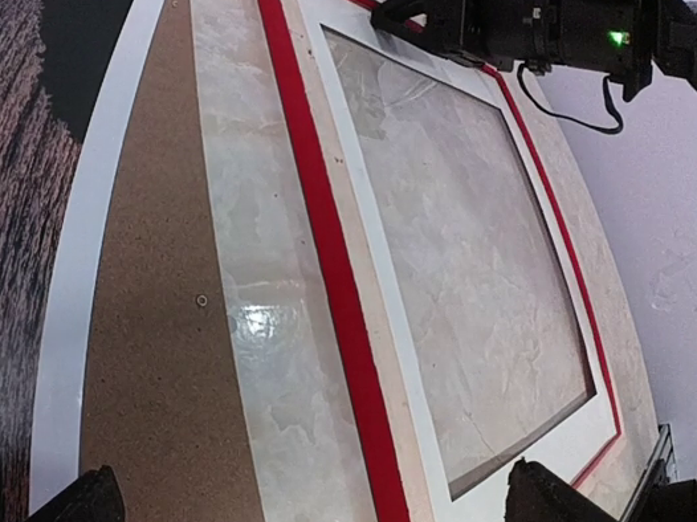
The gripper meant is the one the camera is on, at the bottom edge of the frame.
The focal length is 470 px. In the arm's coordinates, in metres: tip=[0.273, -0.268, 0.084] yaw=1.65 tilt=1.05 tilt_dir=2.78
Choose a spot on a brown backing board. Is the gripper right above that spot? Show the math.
Brown backing board: pixel (164, 419)
Where the gripper would land: (187, 488)
Error right in the picture ≈ -0.009 m
Error up in the picture ≈ 0.024 m
Picture right, in the arm's axes = (cos(yaw), sin(yaw)) = (cos(1.65), sin(1.65)) = (-0.079, 0.997)
Picture up, in the arm's axes = (-sin(yaw), cos(yaw)) = (-0.997, -0.079)
Move = error right × picture right + error up × picture up = -0.009 × (-0.079, 0.997) + 0.024 × (-0.997, -0.079) = (-0.023, -0.011) m
Goal = tip + move = (0.273, -0.268) + (-0.023, -0.011) = (0.250, -0.279) m
Distance to move = √((-0.023)² + (-0.011)²) = 0.025 m
Lined up (within 0.02 m)? 0.025 ≥ 0.02, so no
